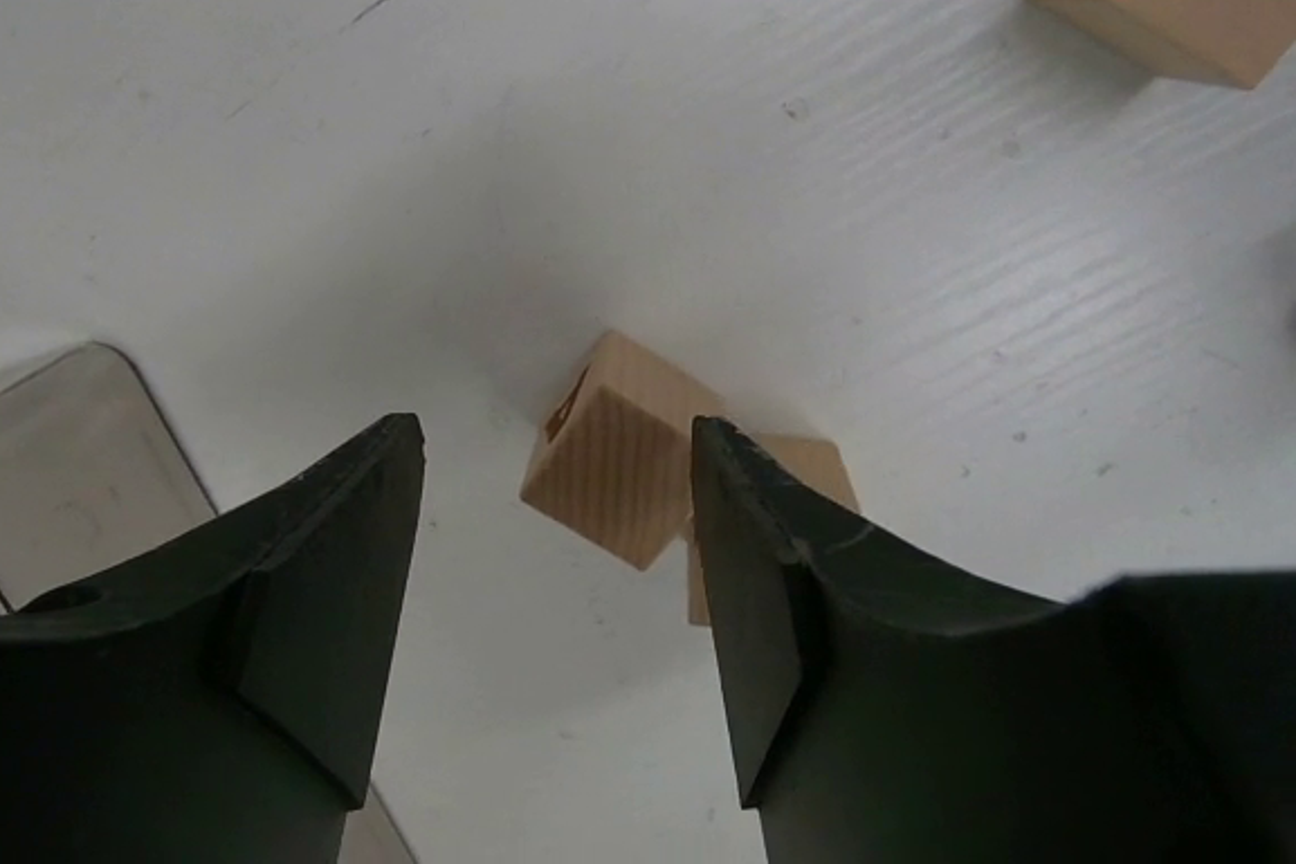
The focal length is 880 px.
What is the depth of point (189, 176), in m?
0.18
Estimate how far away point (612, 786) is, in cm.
23.1
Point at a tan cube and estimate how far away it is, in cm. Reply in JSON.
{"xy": [609, 476], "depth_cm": 16.4}
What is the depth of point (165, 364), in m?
0.20
